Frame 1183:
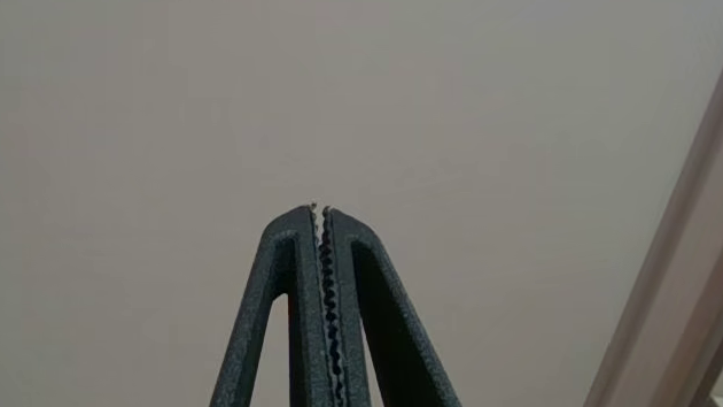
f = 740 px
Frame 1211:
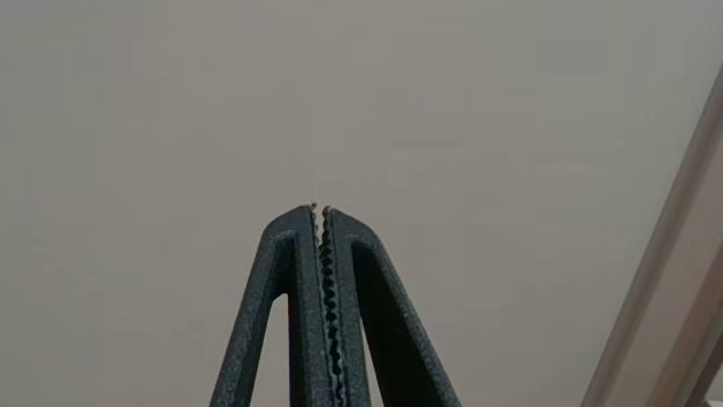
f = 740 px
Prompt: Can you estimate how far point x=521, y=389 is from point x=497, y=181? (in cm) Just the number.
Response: 18.2

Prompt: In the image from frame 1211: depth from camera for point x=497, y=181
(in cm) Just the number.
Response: 54.1

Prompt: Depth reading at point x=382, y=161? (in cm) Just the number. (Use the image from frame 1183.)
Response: 53.0

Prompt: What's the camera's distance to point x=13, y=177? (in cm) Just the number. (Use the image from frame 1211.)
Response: 52.0

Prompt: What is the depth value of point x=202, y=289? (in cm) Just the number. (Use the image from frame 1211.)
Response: 56.3

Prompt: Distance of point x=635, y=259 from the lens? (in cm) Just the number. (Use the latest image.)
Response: 57.0

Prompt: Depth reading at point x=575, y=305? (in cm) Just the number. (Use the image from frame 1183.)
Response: 58.3

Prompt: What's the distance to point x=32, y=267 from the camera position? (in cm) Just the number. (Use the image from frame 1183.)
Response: 54.9

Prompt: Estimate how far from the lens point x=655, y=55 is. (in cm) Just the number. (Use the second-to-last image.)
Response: 51.3

